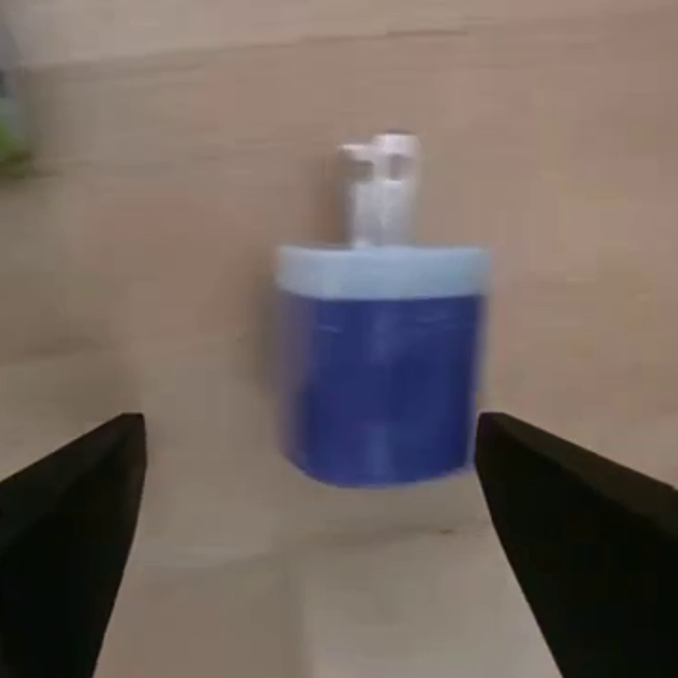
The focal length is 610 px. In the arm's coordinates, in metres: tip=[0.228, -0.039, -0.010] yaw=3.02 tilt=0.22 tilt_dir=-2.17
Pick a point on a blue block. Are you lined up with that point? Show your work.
Blue block: pixel (383, 358)
Going straight down, the gripper lands at: (322, 438)
Gap right in the image ≈ 0.004 m
Gap up in the image ≈ 0.019 m
Image right, in the arm's axes = (cos(yaw), sin(yaw)) = (cos(3.02), sin(3.02)) = (-0.993, 0.121)
Image up, in the arm's axes = (-sin(yaw), cos(yaw)) = (-0.121, -0.993)
Move = gap right × image right + gap up × image up = 0.004 × (-0.993, 0.121) + 0.019 × (-0.121, -0.993) = (-0.006, -0.018) m
Target = tip + move = (0.228, -0.039) + (-0.006, -0.018) = (0.222, -0.057) m
Length of the move = √((-0.006)² + (-0.018)²) = 0.019 m
Lined up (within 0.02 m)? 0.019 < 0.02, so yes
